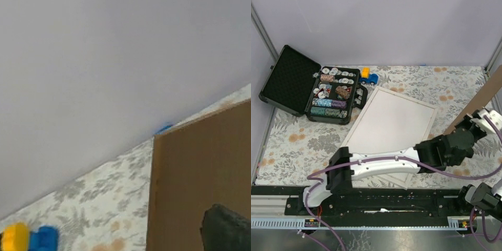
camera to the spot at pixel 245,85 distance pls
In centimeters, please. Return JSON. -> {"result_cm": 79.2}
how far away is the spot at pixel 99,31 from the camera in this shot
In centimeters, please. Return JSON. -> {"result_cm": 66.7}
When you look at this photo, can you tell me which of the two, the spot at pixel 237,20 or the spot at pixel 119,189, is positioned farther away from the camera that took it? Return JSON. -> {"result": "spot at pixel 119,189"}
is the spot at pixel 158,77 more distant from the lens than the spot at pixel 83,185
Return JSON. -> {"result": false}
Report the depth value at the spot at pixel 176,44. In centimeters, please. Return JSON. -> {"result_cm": 70.8}
